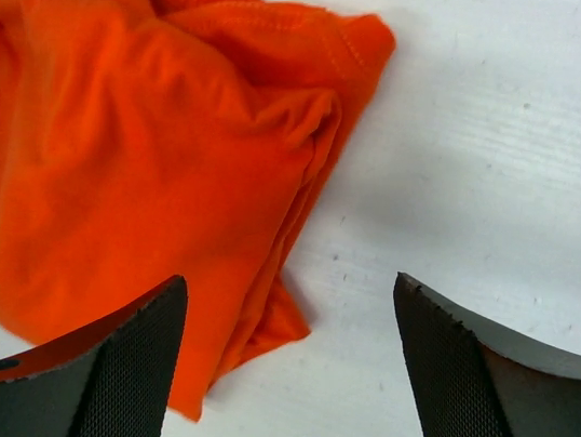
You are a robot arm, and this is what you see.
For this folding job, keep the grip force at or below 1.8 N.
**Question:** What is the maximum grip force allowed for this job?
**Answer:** 1.8 N

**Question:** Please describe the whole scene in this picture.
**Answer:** A bright orange-red piece of fabric lies folded and rumpled on a pale, whitish surface, filling much of the left side of the view. Two dark, ridged gripper fingers reach in from the bottom corners with a gap between them. The right side of the surface is mostly bare.

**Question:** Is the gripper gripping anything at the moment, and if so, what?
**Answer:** No, nothing is gripped between its fingers.

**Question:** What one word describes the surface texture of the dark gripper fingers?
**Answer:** Ribbed

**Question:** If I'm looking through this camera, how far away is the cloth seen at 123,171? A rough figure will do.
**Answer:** 18 centimeters

